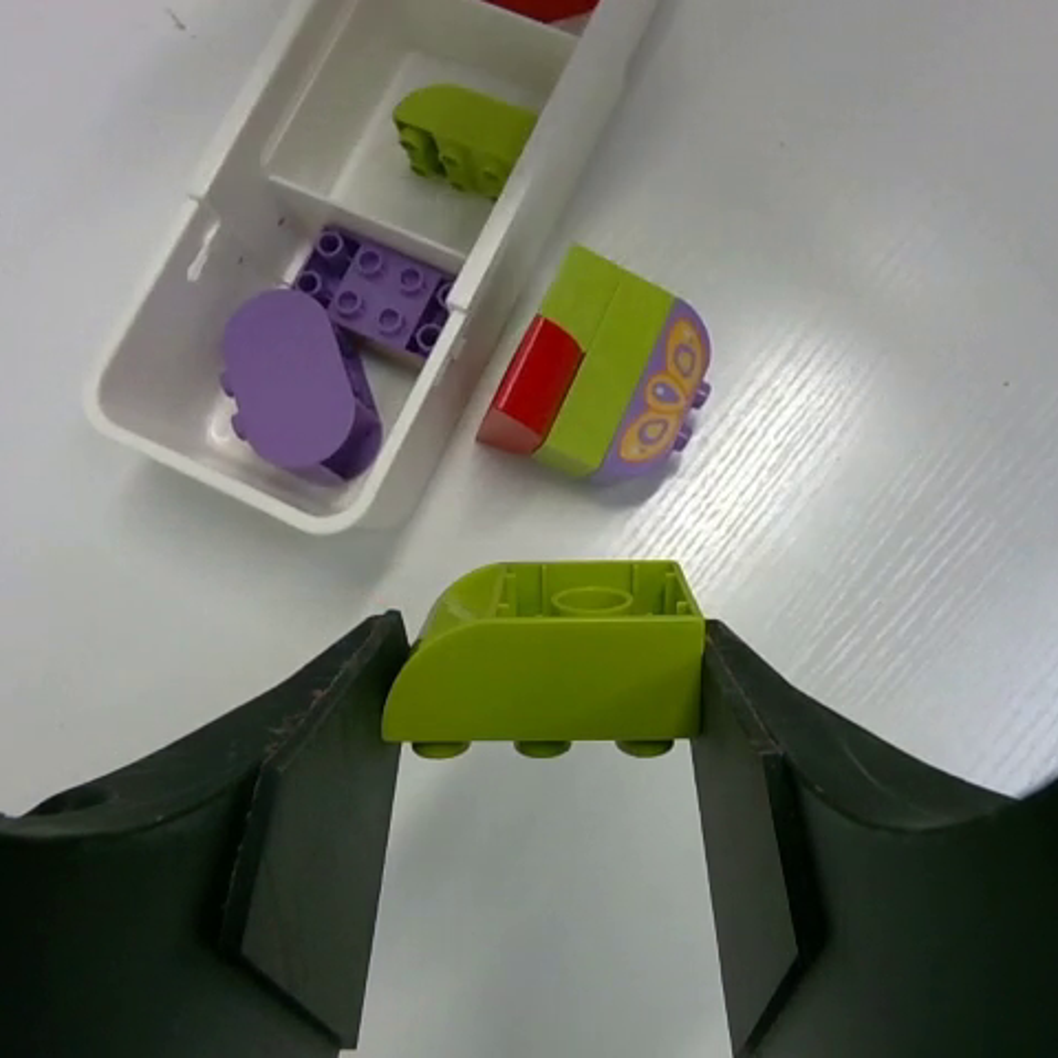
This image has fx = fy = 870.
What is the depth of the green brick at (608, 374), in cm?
28.0
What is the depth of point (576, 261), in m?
0.276
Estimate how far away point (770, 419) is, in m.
0.307
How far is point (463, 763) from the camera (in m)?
0.294
